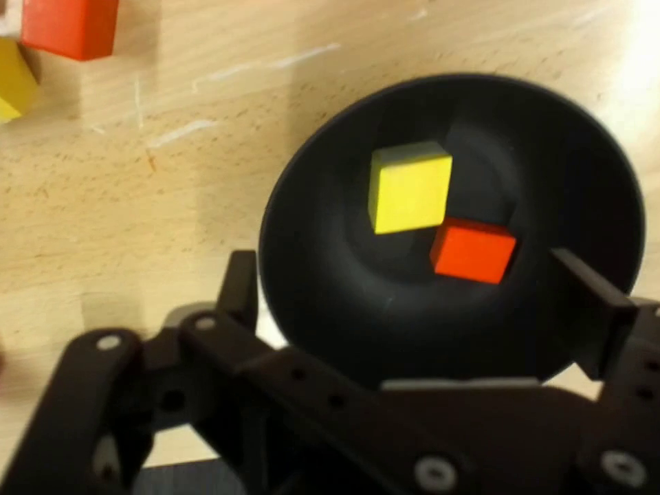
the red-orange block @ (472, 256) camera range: 10.8 inches
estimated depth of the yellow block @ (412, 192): 9.3 inches
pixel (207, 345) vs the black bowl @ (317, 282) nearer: pixel (207, 345)
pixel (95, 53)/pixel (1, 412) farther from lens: pixel (1, 412)
